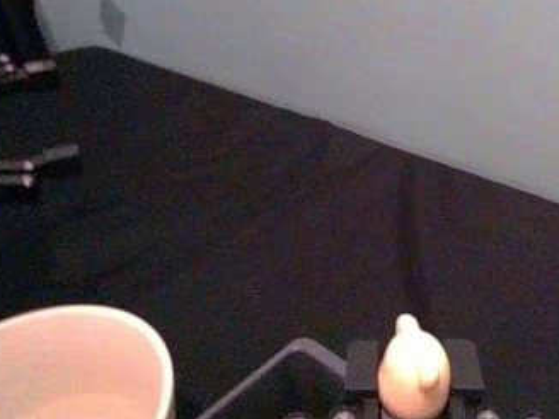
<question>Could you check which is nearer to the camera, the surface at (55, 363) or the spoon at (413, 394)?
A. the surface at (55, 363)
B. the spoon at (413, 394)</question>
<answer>B</answer>
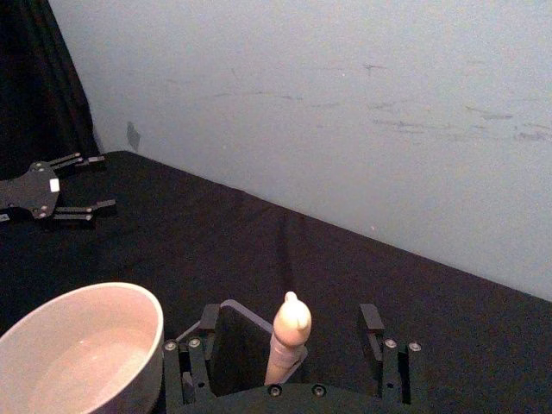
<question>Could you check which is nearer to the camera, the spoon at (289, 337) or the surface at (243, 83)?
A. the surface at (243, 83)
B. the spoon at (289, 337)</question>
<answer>B</answer>
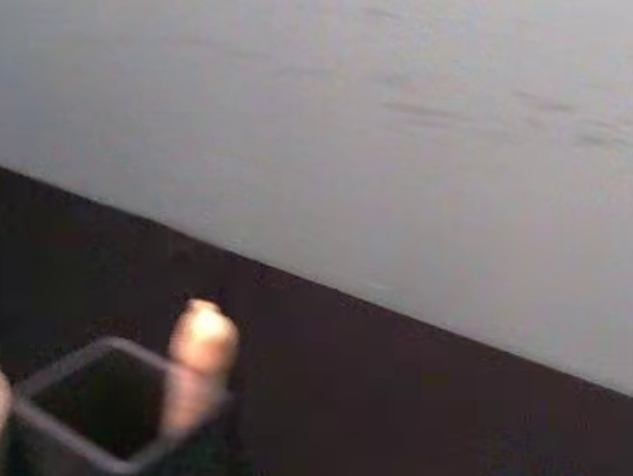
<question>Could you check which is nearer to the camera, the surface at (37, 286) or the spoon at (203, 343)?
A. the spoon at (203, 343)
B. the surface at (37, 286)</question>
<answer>A</answer>
